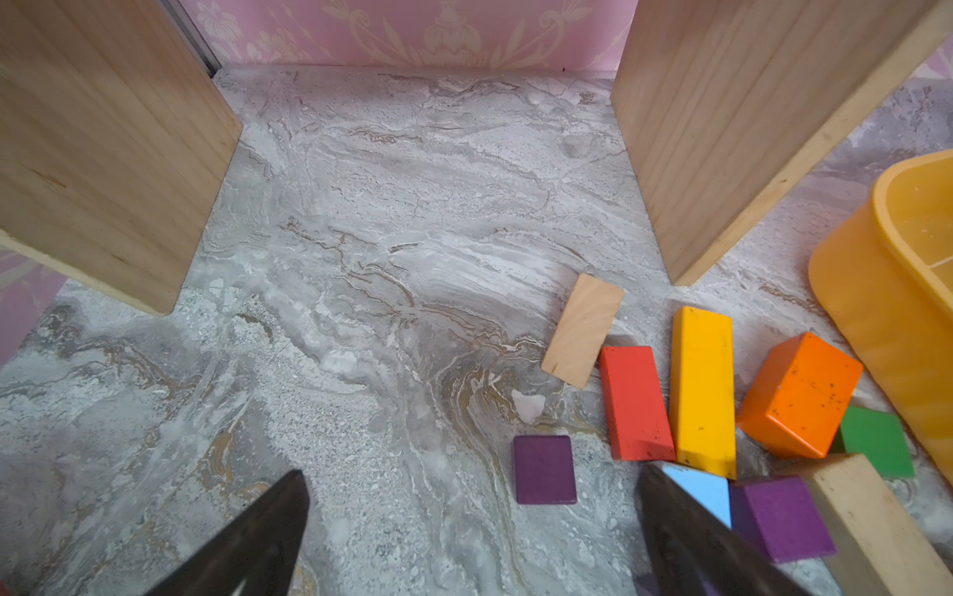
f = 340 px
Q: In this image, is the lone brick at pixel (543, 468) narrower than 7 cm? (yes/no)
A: Yes.
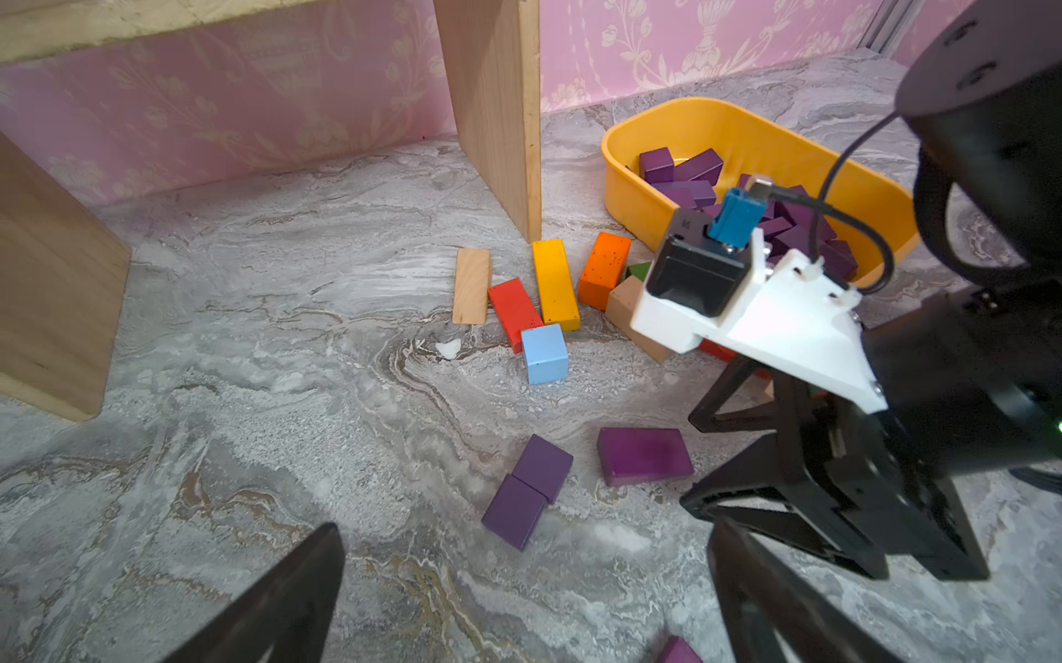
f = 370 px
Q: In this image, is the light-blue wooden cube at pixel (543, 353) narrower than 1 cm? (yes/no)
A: No.
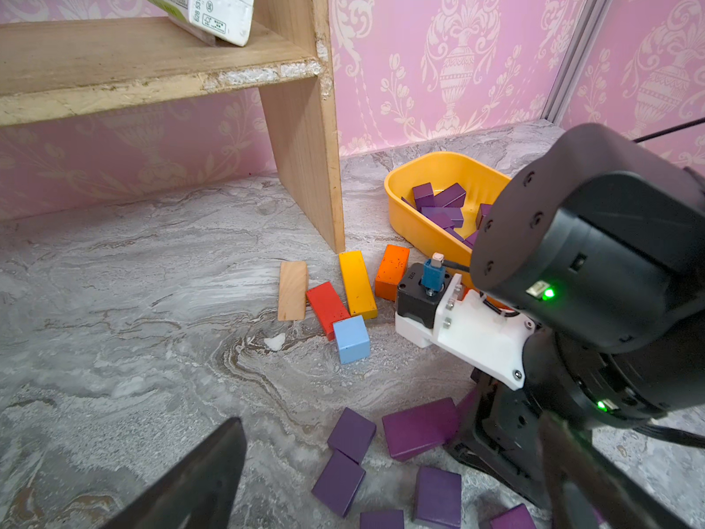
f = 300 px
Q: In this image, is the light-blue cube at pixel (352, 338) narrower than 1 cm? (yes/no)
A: No.
